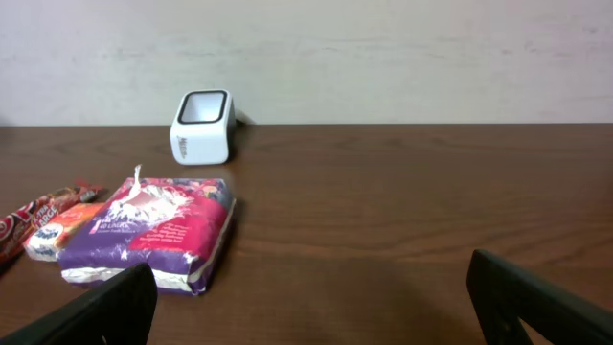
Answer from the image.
1. How far apart are the jaw tips and the packet at column 52, row 236? Reply in plain English.
The Euclidean distance from the gripper fingertips to the packet at column 52, row 236 is 33.9 cm.
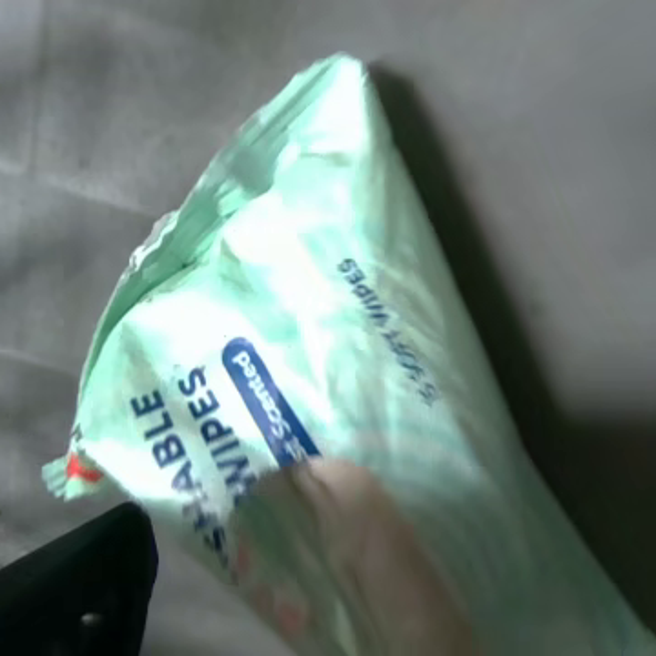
2. How far apart are the jaw tips and the pale green packet at column 287, row 352? Reply in plain English.
The Euclidean distance from the gripper fingertips to the pale green packet at column 287, row 352 is 3.9 cm.
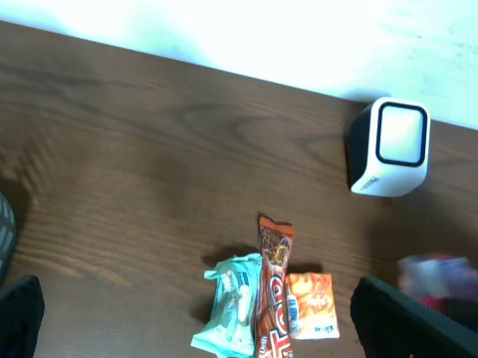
3. How far apart are the jaw tips and the pale green packet at column 226, row 337? Reply in plain English.
The Euclidean distance from the gripper fingertips to the pale green packet at column 226, row 337 is 29.2 cm.
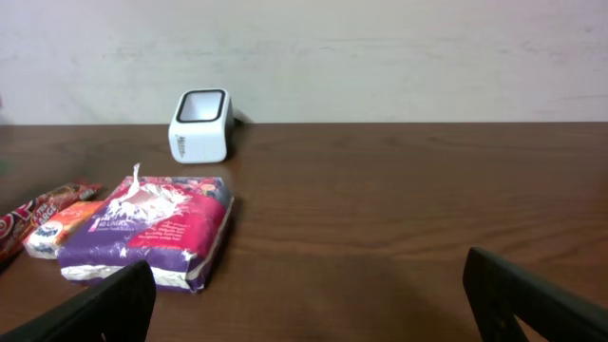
4. How far apart are the jaw tips and the packet at column 51, row 234? Reply in plain English.
The Euclidean distance from the gripper fingertips to the packet at column 51, row 234 is 33.9 cm.
